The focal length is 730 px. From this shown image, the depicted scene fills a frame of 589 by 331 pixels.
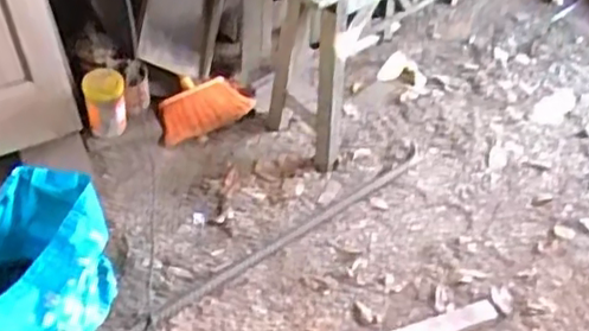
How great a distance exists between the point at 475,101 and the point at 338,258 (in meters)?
0.854

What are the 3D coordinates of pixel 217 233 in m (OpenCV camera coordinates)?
(-0.189, 0.166, 1.790)

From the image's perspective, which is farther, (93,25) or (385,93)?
(385,93)

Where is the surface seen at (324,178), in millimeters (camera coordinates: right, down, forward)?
(79, 35, 1953)

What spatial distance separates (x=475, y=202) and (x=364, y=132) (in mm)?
405

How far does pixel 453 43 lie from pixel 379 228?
1057 millimetres

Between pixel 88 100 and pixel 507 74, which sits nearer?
pixel 88 100

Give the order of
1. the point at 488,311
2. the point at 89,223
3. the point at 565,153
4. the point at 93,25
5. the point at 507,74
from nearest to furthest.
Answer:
the point at 89,223 < the point at 488,311 < the point at 93,25 < the point at 565,153 < the point at 507,74

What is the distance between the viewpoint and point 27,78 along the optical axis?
1687 millimetres

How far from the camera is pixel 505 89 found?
97.28 inches

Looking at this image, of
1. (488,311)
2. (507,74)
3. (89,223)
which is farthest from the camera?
(507,74)

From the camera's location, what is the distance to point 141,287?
1.648 metres

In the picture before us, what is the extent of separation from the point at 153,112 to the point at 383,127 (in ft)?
2.312

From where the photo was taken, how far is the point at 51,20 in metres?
1.652

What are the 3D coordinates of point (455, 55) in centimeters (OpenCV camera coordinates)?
(57.5, -39.3, 263.1)

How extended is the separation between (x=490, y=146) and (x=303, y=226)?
67.9 cm

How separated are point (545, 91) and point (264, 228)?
1.173m

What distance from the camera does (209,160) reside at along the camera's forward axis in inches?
75.66

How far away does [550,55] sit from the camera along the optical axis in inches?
102.40

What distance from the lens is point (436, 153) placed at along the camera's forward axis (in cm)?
209.2

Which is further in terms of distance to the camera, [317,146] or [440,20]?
[440,20]

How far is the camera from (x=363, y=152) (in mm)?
2015

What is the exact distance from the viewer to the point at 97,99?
5.804ft
